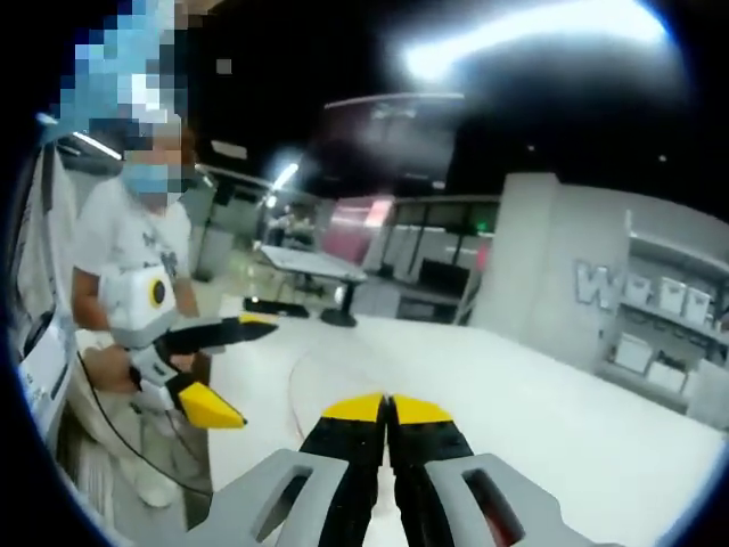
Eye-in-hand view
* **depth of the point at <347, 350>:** 47 centimetres
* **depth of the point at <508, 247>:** 259 centimetres
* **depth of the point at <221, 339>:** 22 centimetres
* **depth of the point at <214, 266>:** 302 centimetres
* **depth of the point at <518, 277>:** 244 centimetres
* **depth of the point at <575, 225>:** 208 centimetres
